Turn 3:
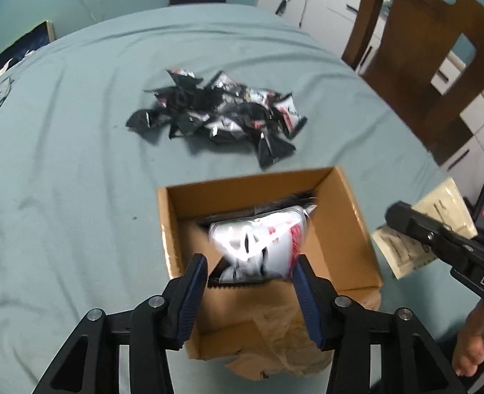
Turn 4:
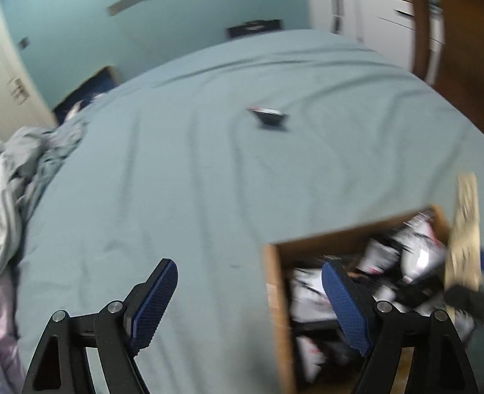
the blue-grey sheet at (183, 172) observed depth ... 330 mm
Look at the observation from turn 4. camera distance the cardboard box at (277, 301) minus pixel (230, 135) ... -221 mm
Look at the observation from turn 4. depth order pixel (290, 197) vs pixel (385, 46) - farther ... pixel (385, 46)
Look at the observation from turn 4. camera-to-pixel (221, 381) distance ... 159 mm
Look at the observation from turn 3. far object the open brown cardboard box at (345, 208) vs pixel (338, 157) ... pixel (338, 157)
